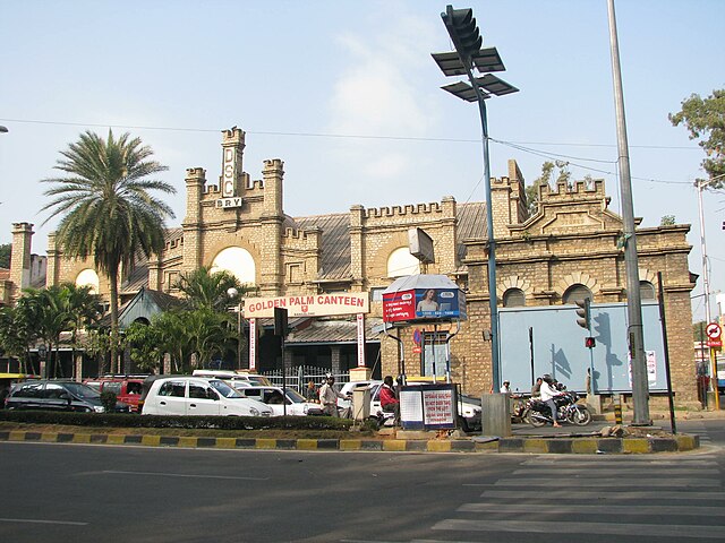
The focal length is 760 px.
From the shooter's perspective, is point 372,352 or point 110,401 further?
point 372,352

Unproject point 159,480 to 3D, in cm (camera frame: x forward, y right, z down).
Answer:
(1130, -304, 312)

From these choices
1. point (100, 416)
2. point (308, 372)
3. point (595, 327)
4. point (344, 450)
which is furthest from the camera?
point (308, 372)

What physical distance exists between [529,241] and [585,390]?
6631mm

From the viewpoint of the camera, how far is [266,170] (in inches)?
1766

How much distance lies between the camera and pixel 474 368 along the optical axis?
31750mm

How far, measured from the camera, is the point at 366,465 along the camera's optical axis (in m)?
13.1

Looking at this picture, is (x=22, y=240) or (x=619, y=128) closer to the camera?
(x=619, y=128)

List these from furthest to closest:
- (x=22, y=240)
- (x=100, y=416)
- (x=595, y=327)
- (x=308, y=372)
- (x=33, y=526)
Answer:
1. (x=22, y=240)
2. (x=308, y=372)
3. (x=595, y=327)
4. (x=100, y=416)
5. (x=33, y=526)

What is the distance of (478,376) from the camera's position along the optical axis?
31656mm

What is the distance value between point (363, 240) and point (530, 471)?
32280 mm

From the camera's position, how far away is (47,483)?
1091cm

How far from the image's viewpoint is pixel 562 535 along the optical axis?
7.16 meters

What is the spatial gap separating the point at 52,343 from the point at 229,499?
118 feet

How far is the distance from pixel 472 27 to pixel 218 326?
79.7 ft

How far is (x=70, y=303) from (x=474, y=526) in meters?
37.8

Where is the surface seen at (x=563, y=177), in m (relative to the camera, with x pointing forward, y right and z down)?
(32.72, 8.69, -4.09)

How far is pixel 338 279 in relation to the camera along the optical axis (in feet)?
141

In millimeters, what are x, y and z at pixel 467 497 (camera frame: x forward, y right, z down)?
(9453, 1309, 2823)

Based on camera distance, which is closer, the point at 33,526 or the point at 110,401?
the point at 33,526

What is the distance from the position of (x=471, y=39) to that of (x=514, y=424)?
11857 millimetres

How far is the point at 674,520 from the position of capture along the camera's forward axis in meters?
7.66

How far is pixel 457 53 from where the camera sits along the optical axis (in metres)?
16.3
